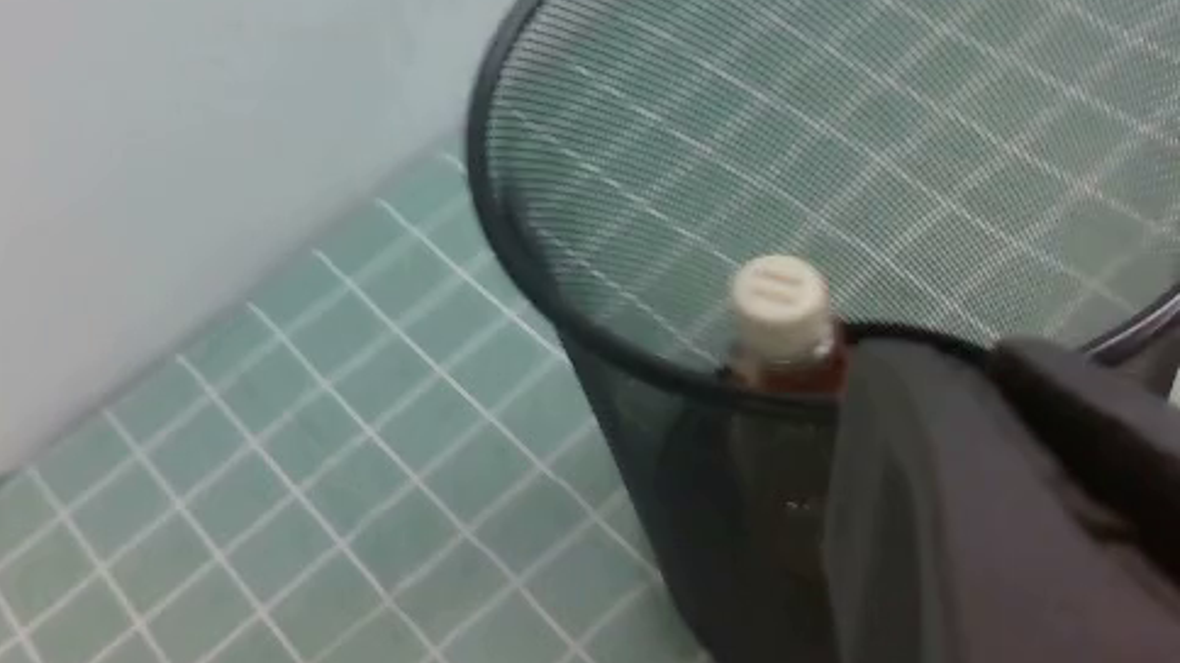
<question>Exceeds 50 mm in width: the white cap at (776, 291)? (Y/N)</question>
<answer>N</answer>
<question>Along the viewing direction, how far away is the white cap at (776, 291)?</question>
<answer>Looks like 494 mm.</answer>
